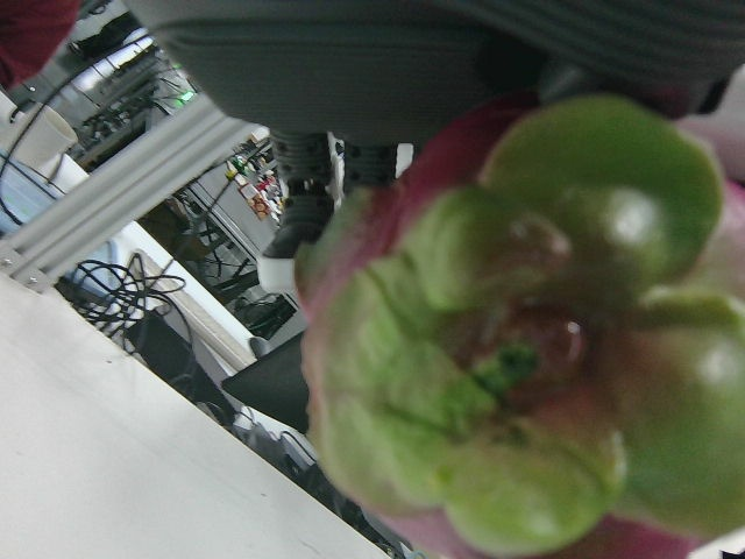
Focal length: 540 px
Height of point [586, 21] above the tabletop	356 millimetres
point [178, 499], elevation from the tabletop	0 millimetres
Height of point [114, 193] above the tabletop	143 millimetres
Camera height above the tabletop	321 millimetres
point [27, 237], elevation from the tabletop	44 millimetres
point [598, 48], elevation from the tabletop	357 millimetres
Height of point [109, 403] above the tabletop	0 millimetres
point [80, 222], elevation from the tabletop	95 millimetres
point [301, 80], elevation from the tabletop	328 millimetres
